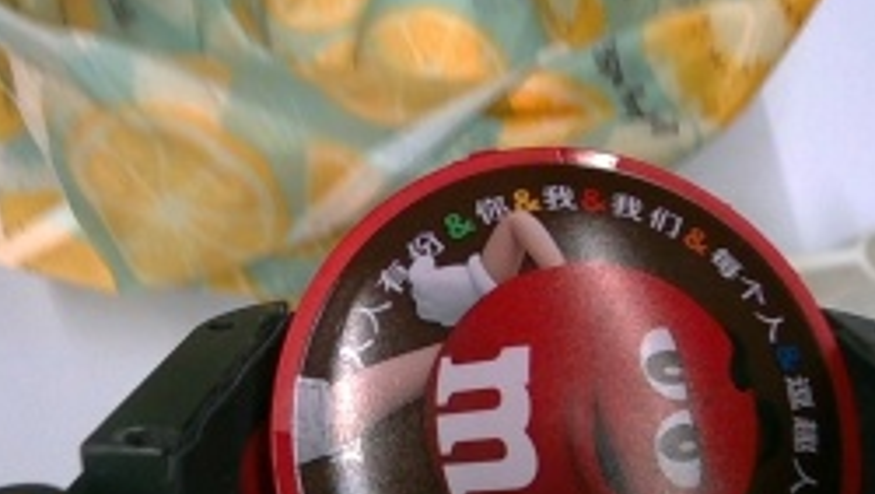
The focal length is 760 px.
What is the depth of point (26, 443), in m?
0.204
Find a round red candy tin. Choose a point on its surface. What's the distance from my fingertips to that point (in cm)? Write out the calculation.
Where the fingertips would meet: at (528, 338), depth ≈ 11.2 cm
Round red candy tin: at (565, 443), depth ≈ 7.9 cm
Ahead = object depth - fingertip depth = 7.9 - 11.2 = -3.3 cm
Right of the fingertips ≈ 0.1 cm
Down from the fingertips ≈ 0.9 cm
Straight-line distance = sqrt(ahead^2 + right^2 + down^2) = sqrt((-3.3)^2 + 0.1^2 + 0.9^2) = 3.4 cm
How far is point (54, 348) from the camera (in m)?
0.211
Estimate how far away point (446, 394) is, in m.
0.079
